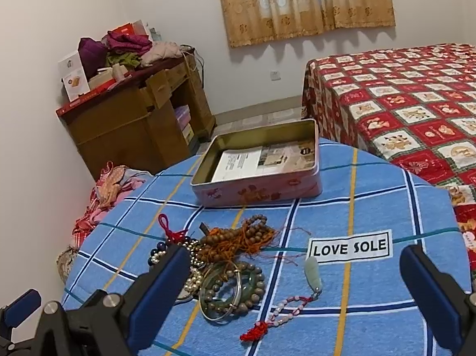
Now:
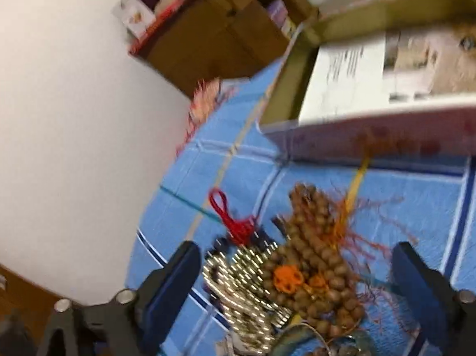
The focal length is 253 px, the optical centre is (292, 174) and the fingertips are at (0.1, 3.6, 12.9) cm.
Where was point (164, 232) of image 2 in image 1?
[109, 250]
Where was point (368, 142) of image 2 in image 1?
[246, 194]
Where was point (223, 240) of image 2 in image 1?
[164, 244]
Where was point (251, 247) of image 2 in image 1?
[185, 244]
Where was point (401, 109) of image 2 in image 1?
[262, 175]
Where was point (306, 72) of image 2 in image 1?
[214, 163]
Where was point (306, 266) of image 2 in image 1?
[216, 246]
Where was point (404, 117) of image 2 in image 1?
[263, 179]
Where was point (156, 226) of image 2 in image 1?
[100, 247]
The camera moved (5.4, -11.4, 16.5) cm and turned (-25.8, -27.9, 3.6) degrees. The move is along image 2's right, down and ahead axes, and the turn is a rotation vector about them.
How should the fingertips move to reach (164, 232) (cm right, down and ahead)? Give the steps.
Match in image 1: (109, 250)
Lens distortion: too large to triangulate
Depth by eye ≈ 28.2 cm
Right of the camera ≈ -16.1 cm
Down from the camera ≈ 7.2 cm
Offset = (right, down, depth) - fingertips = (-16.1, 7.2, 28.2) - (0.1, 3.6, 12.9) = (-16.2, 3.6, 15.3) cm
Between the fingers? no
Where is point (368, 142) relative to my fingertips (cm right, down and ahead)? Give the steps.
Match in image 1: (246, 194)
Lens distortion: small
Without the rotation = (246, 194) rotated by (25.8, 27.9, -3.6) degrees = (373, 71)
Shift in y = 71 - 142 = -71 px
Pixels from centre = 71 - 174 = -103 px
Depth = (focal length * move down - pixels from centre * move ahead) / shift = (253 * (-11.4) - (-103) * 16.5) / (-71) = (-2884.2 - (-1699.5)) / (-71) = -1184.7 / (-71) = 16.7 cm
Right of the camera ≈ 5.2 cm
Down from the camera ≈ -2.2 cm
Offset = (right, down, depth) - fingertips = (5.2, -2.2, 16.7) - (0.1, 3.6, 12.9) = (5.1, -5.8, 3.8) cm
Between the fingers? no
